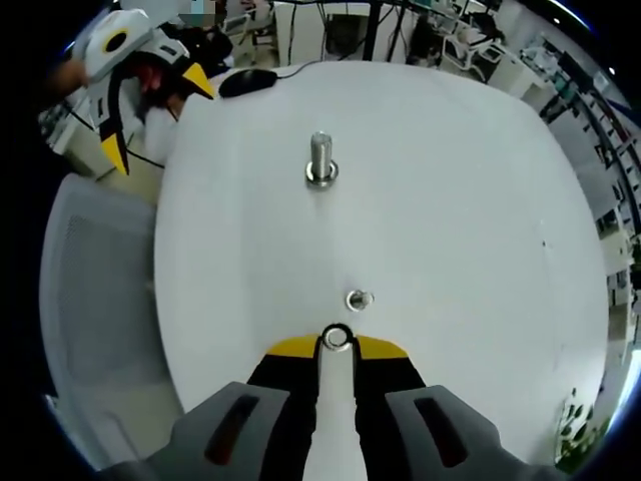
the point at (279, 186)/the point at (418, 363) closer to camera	the point at (418, 363)
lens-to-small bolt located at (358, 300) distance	19.8 cm
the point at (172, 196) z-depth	23.2 cm
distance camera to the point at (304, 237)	21.9 cm
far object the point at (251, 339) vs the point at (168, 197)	the point at (168, 197)
